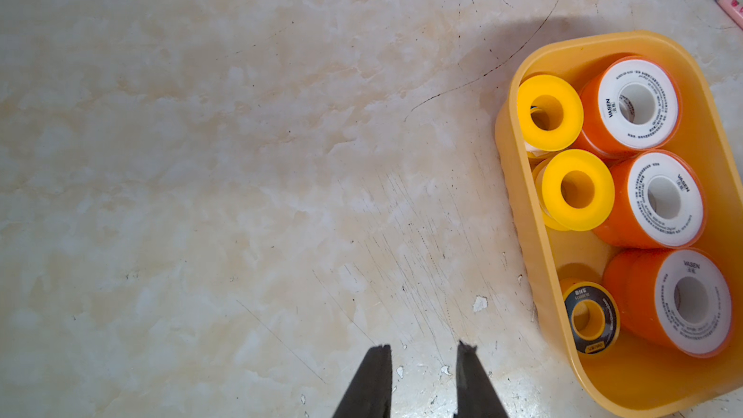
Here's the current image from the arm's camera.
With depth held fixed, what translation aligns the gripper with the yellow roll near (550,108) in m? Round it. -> Right: 0.11 meters / up: 0.03 meters
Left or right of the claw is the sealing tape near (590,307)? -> Right
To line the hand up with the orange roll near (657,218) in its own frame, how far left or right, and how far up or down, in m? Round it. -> Right: 0.17 meters / down: 0.03 meters
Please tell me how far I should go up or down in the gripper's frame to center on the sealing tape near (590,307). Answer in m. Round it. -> Down: 0.10 meters
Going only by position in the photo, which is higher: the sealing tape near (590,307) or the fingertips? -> The sealing tape near (590,307)
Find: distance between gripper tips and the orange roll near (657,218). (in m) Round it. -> About 0.22 meters
